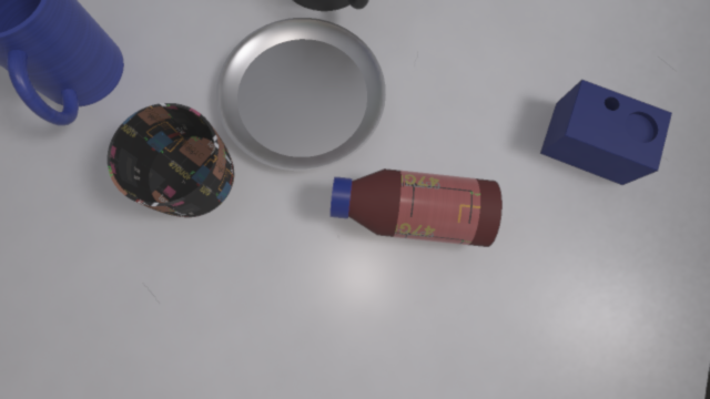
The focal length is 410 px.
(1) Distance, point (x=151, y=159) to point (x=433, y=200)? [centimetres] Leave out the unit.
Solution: 22.0
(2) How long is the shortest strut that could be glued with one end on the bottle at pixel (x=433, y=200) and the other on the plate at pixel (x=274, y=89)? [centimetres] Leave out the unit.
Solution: 1.6
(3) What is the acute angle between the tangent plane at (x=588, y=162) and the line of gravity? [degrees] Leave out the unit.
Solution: 0
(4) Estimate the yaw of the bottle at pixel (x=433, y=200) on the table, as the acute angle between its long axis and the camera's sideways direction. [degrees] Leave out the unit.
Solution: 6
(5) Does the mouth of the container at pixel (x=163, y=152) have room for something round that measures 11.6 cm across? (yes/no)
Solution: No.
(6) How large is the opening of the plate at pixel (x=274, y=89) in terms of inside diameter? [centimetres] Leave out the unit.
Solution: 13.4
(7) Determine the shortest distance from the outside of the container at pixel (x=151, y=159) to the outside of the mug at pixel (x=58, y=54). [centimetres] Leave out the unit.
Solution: 4.7
